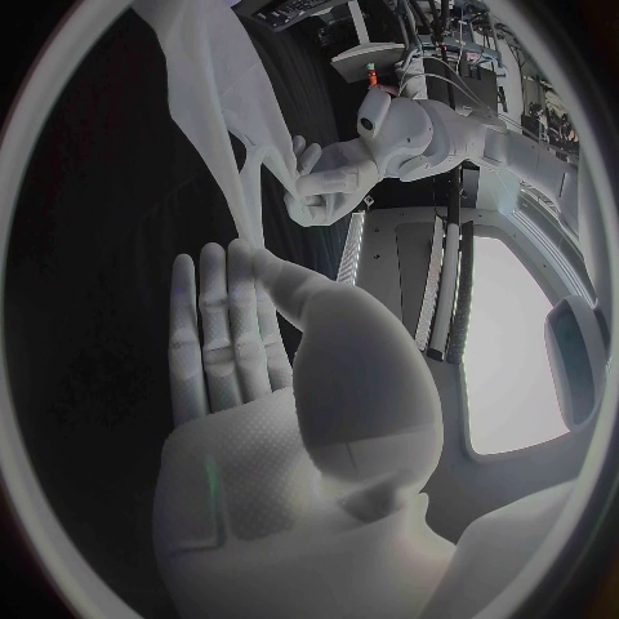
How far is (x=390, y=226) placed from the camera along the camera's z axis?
2455 millimetres

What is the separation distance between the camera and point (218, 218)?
579 millimetres

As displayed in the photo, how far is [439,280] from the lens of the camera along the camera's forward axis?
40.1 cm

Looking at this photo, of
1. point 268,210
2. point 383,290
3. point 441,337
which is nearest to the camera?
point 441,337

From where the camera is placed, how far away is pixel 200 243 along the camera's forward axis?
0.520 meters

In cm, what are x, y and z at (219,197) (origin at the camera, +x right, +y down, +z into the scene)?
(-32.7, -34.1, 56.7)

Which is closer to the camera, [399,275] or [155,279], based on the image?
[155,279]

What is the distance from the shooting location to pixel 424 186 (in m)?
2.176

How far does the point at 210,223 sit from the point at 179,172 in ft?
0.617

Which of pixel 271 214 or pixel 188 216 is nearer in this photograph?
pixel 188 216

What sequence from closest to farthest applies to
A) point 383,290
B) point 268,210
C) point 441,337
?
point 441,337, point 268,210, point 383,290

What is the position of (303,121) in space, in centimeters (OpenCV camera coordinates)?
(-1.2, -123.3, 111.4)

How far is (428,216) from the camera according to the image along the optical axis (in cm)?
224.4

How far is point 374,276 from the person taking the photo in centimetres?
206.7

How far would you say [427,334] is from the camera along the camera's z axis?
377 millimetres

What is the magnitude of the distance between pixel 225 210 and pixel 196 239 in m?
0.162

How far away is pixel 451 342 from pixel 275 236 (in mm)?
920

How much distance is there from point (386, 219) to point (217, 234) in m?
2.783

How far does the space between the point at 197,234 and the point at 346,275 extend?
1948 mm

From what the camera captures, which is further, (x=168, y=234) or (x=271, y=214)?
(x=271, y=214)

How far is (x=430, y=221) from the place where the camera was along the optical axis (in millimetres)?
2169

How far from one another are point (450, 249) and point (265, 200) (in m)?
0.837

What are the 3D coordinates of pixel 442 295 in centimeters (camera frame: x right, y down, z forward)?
(37.6, -2.8, 38.6)
